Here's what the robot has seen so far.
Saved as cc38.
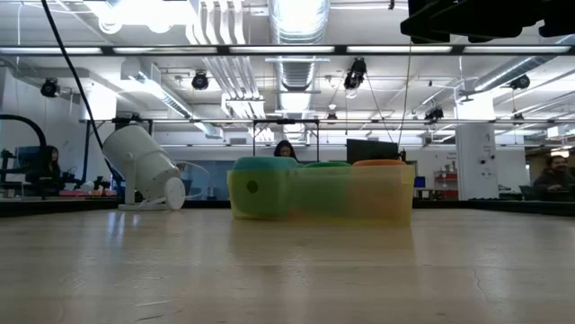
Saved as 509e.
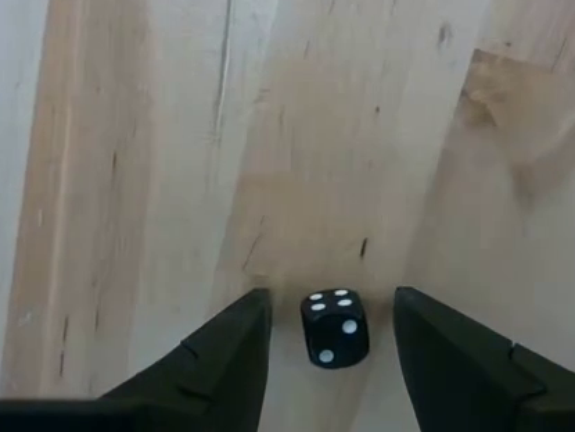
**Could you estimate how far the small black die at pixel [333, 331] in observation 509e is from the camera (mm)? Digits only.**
105

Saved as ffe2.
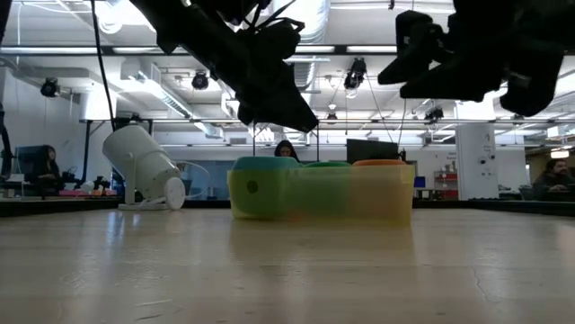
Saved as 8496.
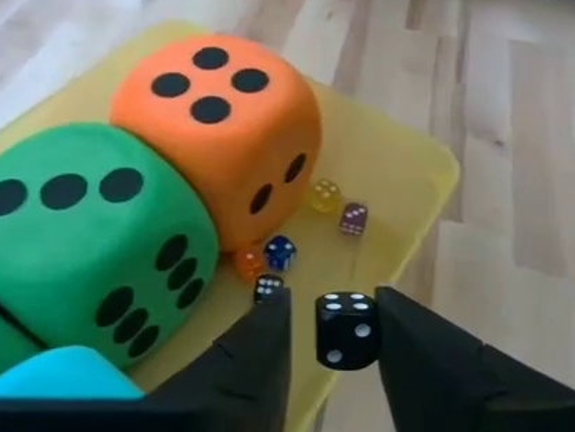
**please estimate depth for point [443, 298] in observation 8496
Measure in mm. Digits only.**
237

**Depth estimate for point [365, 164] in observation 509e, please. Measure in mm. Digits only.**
104

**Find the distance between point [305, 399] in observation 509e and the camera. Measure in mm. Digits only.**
117

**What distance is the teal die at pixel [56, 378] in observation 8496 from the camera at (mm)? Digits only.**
126

